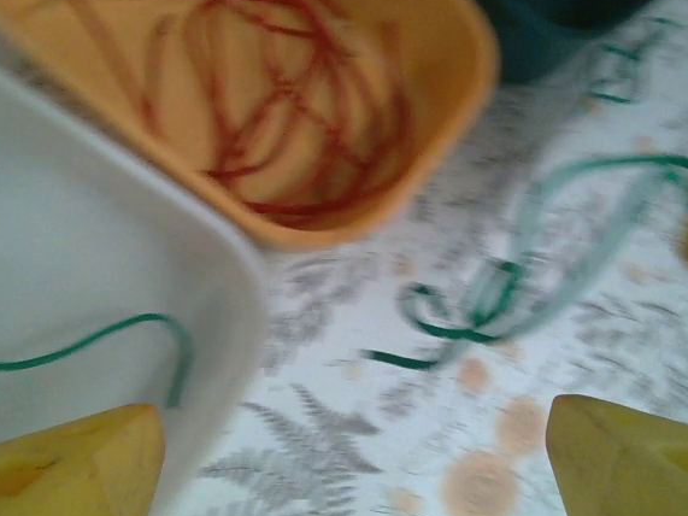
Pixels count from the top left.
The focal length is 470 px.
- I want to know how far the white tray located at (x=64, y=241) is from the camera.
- Approx. 23.3 cm
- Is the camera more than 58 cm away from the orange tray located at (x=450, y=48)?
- No
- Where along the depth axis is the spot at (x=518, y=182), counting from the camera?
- Approx. 28.8 cm
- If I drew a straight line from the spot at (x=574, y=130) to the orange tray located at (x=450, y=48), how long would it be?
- Approx. 11.2 cm
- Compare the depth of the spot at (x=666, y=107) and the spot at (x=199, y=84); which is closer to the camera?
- The spot at (x=199, y=84)
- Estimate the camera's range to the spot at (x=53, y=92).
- Approx. 24.7 cm
